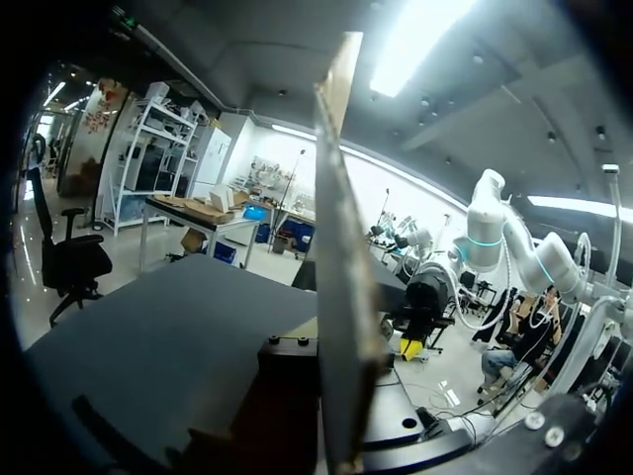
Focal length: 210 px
Is the spot at <245, 125> less than 7 feet away from where the picture was taken? -> No.
How far off is the spot at <182, 177> from the spot at <302, 75>? I need it in feet. -> About 9.0 feet.
Camera-to-spot at <302, 75> range? I need it in feet. -> About 9.1 feet.
I want to know how far the spot at <401, 229> is from the camera. I need it in feet. -> About 7.0 feet.
